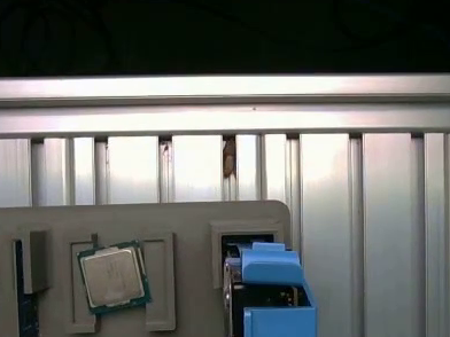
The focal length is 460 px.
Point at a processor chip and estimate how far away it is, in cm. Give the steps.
Position in the image: (111, 269)
Endpoints: (108, 246), (120, 308)
Size in pixels = √((120 - 108)² + (308 - 246)²) = 63 px
Actual size ≈ 3.7 cm
Depth = focal length × actual size / size in pixels = 460 × 3.7 / 63 = 27.0 cm
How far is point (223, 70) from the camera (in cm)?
100.8
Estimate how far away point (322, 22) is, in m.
1.008
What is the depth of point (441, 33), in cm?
100.8
